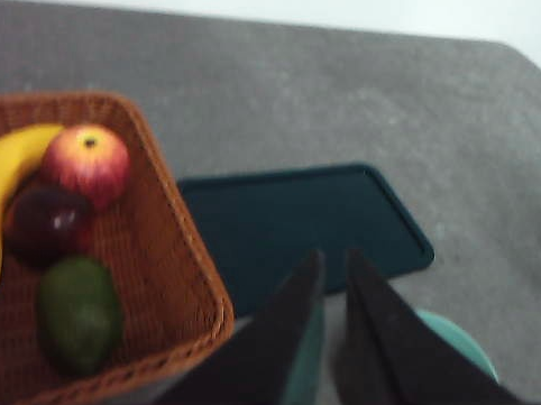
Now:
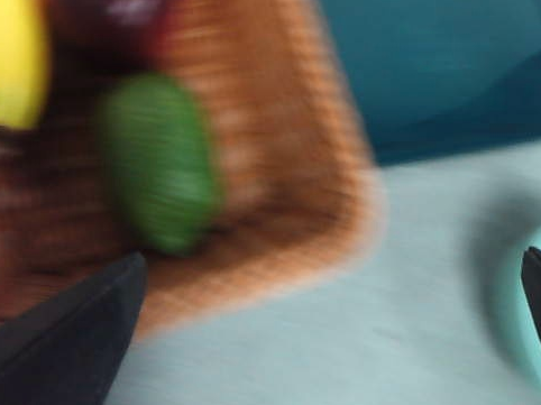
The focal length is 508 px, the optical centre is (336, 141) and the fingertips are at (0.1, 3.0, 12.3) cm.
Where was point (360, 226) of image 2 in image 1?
[230, 327]
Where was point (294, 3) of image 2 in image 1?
[175, 202]
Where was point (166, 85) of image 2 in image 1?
[86, 260]
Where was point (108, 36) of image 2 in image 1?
[48, 237]
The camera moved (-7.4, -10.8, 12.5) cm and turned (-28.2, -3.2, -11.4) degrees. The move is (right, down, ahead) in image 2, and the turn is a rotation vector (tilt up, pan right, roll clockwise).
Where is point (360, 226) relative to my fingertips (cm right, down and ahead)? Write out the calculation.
Same point in image 1: (230, 327)
Lens distortion: small
With the camera's turn undone = (230, 327) rotated by (28.2, 3.2, 11.4) degrees = (255, 49)
Disparity in y = 49 - 226 = -177 px
Pixels from centre = 49 - 141 = -92 px
Depth = (focal length * move down - pixels from centre * move ahead) / disparity = (508 * (-10.8) - (-92) * 12.5) / (-177) = (-5486.4 - (-1150)) / (-177) = -4336.4 / (-177) = 24.5 cm
Right of the camera = (x - centre x) * depth / focal length = (360 - 336) * 24.5 / 508 = 1.2 cm
Down from the camera = (y - centre y) * depth / focal length = (226 - 141) * 24.5 / 508 = 4.1 cm
From the fingertips = (right, down, depth) - fingertips = (1.2, 4.1, 24.5) - (0.1, 3.0, 12.3) = (1.1, 1.1, 12.2) cm
Between the fingers? no
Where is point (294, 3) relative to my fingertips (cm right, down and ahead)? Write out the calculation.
Same point in image 1: (175, 202)
Lens distortion: small
With the camera's turn undone = (175, 202) rotated by (28.2, 3.2, 11.4) degrees = (211, -89)
Disparity in y = -89 - 3 = -92 px
Pixels from centre = -89 - 141 = -230 px
Depth = (focal length * move down - pixels from centre * move ahead) / disparity = (508 * (-10.8) - (-230) * 12.5) / (-92) = (-5486.4 - (-2875)) / (-92) = -2611.4 / (-92) = 28.4 cm
Right of the camera = (x - centre x) * depth / focal length = (294 - 336) * 28.4 / 508 = -2.3 cm
Down from the camera = (y - centre y) * depth / focal length = (3 - 141) * 28.4 / 508 = -7.7 cm
From the fingertips = (right, down, depth) - fingertips = (-2.3, -7.7, 28.4) - (0.1, 3.0, 12.3) = (-2.4, -10.7, 16.1) cm
Between the fingers? no
